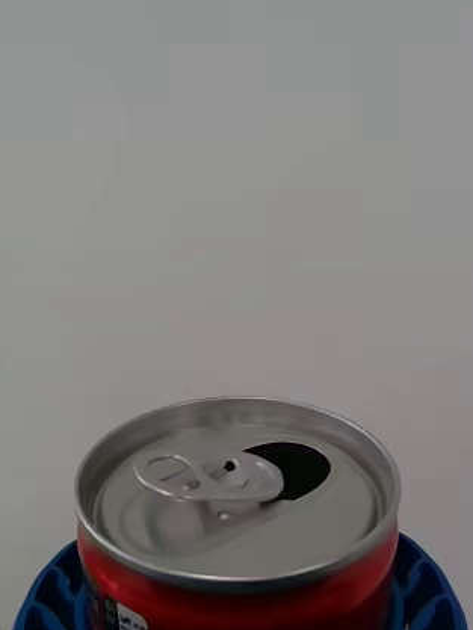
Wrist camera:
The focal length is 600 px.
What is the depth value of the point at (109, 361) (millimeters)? Around 228 mm
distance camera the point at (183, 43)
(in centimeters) Around 20.8 cm
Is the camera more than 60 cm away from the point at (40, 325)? Nope
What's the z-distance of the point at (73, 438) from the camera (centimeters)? Around 23.8 cm
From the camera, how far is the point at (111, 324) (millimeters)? Around 227 mm
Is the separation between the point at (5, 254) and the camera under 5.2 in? Nope
